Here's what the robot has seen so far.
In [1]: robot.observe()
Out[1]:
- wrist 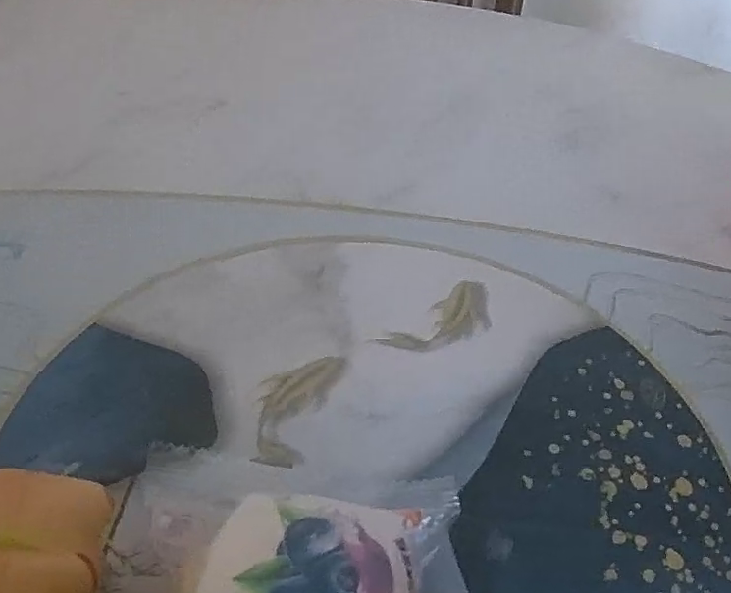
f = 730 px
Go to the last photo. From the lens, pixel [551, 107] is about 41.5 centimeters away.
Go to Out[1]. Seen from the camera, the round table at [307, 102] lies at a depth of 39.1 centimeters.
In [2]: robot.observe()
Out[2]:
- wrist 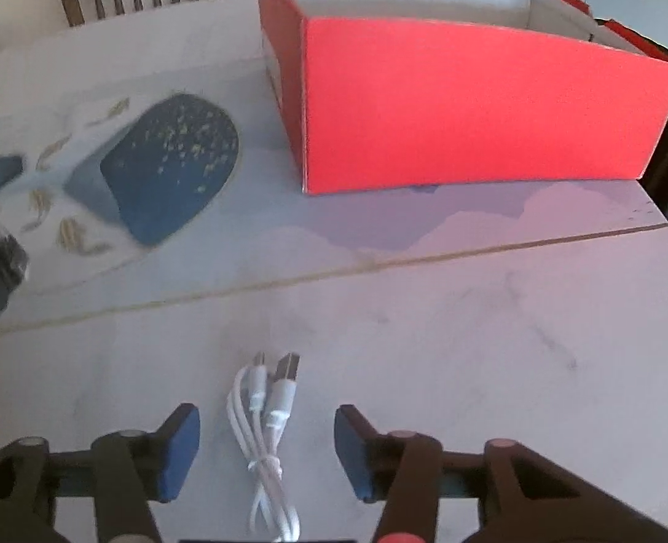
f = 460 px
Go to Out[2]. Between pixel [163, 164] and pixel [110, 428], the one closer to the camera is pixel [110, 428].
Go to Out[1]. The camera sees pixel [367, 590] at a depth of 12.9 centimeters.
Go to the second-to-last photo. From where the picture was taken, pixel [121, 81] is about 40.6 centimeters away.
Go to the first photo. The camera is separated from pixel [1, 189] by 32.0 centimeters.
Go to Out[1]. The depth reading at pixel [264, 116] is 37.6 centimeters.
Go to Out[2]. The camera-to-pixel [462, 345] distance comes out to 20.5 centimeters.
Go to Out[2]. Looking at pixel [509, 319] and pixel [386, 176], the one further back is pixel [386, 176].
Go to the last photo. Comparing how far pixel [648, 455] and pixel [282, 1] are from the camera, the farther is pixel [282, 1].
